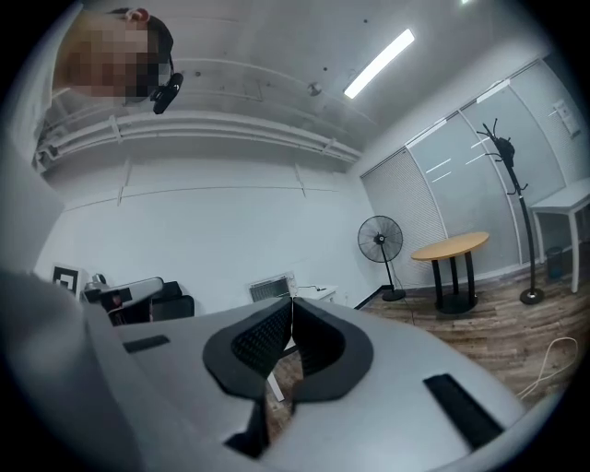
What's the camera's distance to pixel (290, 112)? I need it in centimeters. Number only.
211.8
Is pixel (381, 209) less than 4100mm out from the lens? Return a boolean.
true
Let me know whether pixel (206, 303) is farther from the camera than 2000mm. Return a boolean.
false
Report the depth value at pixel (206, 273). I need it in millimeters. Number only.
1252
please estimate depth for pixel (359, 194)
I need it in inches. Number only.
105.6
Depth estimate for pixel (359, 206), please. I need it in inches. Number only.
106.4
